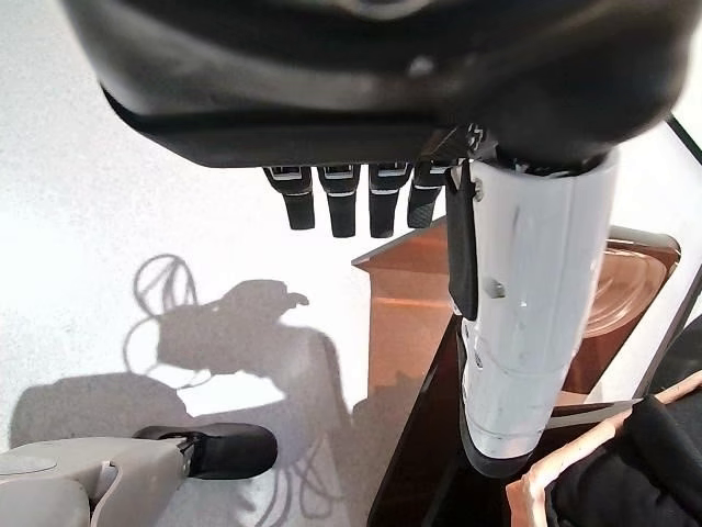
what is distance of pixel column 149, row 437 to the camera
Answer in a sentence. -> That's 402 mm.
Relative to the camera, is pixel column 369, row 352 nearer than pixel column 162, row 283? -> Nope.
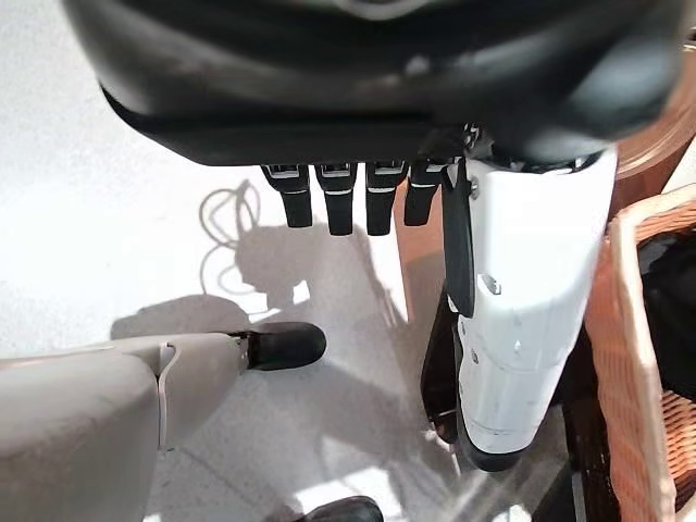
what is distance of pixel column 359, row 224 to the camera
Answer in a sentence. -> That's 528 mm.
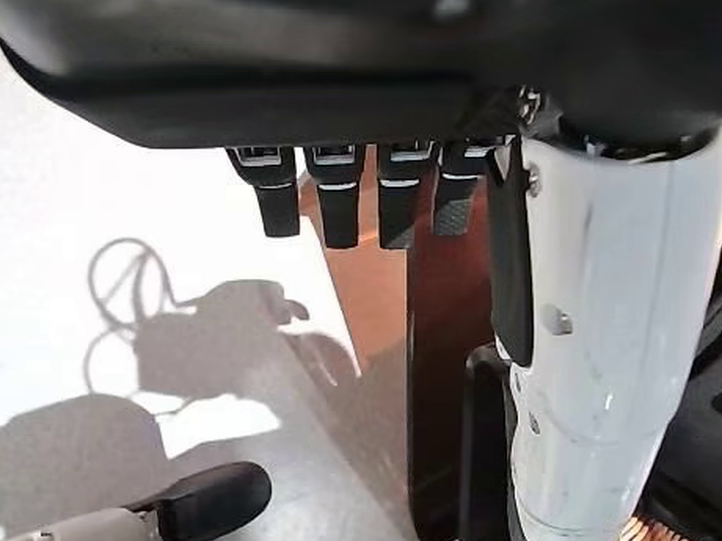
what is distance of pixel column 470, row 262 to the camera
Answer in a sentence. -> That's 362 mm.
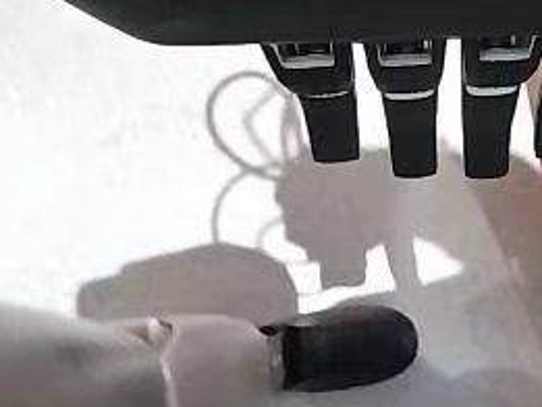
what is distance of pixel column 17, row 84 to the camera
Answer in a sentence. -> That's 551 mm.
